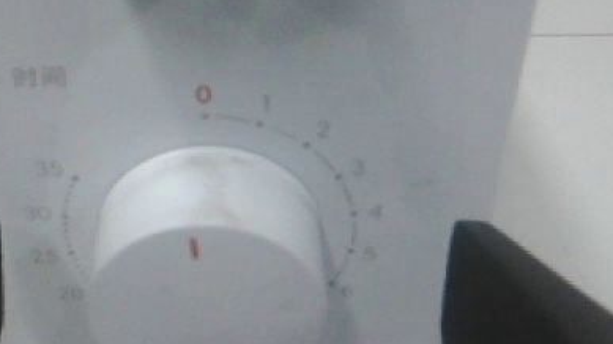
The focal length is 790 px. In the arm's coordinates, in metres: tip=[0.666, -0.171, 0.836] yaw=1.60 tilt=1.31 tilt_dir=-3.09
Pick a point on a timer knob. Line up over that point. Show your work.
Timer knob: at (215, 276)
Where the gripper would land: (230, 271)
Offset right in the picture ~ -0.002 m
Offset up in the picture ~ -0.004 m
Picture right, in the arm's axes = (cos(yaw), sin(yaw)) = (cos(1.60), sin(1.60)) = (-0.029, 1.000)
Picture up, in the arm's axes = (-sin(yaw), cos(yaw)) = (-1.000, -0.029)
Move = offset right * picture right + offset up * picture up = -0.002 * (-0.029, 1.000) + (-0.004) * (-1.000, -0.029) = (0.004, -0.002) m
Target = tip + move = (0.666, -0.171) + (0.004, -0.002) = (0.670, -0.173) m
Distance to move = sqrt(0.004**2 + (-0.002)**2) = 0.004 m
Lined up before moving (within 0.02 m)? 0.004 < 0.02, so yes
